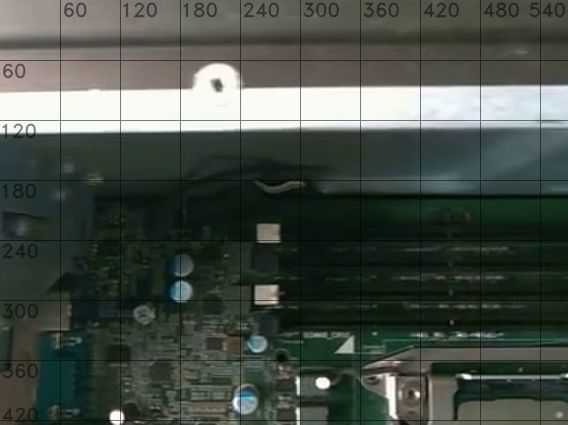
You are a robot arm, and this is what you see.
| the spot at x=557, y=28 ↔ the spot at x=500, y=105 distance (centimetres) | 1.1 |
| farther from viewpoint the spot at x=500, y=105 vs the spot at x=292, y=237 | spot at x=292, y=237 |
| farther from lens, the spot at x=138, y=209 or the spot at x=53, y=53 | spot at x=138, y=209 |
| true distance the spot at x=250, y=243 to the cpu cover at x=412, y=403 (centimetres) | 7.7 |
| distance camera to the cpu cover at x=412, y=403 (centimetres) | 19.8 |
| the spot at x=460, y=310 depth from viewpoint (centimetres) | 20.5 |
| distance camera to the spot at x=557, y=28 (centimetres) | 6.7 |
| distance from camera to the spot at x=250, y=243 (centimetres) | 20.4 |
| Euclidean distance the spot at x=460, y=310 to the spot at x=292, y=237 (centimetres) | 6.4 |
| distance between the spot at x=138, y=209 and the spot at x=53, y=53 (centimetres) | 14.7 |
